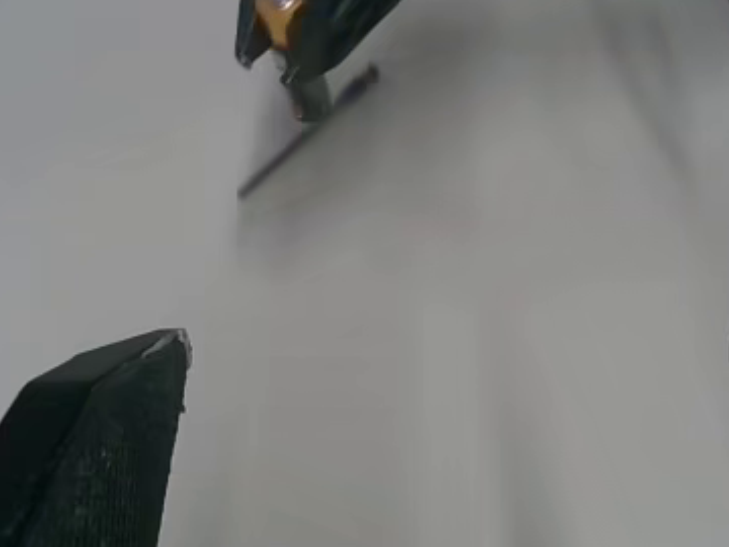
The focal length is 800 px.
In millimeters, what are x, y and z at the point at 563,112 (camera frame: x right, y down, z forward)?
(80, -65, 319)

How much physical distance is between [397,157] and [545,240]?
0.227 ft

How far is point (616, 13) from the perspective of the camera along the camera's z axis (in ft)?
1.221

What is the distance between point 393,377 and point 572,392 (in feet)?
0.168

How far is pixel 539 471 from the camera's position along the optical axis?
0.687ft

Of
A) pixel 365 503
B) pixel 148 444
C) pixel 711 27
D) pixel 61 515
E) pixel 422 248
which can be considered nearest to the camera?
pixel 61 515

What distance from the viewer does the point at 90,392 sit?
0.251 ft

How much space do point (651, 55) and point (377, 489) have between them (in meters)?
0.237

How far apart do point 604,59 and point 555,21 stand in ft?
0.129

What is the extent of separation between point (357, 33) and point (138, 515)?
0.173m

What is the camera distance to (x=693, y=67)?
1.102ft

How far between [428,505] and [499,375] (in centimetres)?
4.6

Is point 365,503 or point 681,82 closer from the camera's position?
point 365,503

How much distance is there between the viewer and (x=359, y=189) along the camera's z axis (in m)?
0.294

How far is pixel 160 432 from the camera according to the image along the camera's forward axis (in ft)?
0.306

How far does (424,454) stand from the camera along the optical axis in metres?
0.215

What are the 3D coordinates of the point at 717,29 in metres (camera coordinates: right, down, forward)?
(0.161, -0.111, 0.356)

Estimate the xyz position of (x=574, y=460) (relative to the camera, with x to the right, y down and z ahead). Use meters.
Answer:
(0.056, 0.050, 0.211)

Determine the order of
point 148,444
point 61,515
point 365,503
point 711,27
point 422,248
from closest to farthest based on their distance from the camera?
point 61,515, point 148,444, point 365,503, point 422,248, point 711,27

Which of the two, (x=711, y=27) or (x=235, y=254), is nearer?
(x=235, y=254)

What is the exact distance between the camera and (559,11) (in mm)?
377

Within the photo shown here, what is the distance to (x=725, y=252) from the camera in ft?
0.854

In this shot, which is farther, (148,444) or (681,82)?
(681,82)
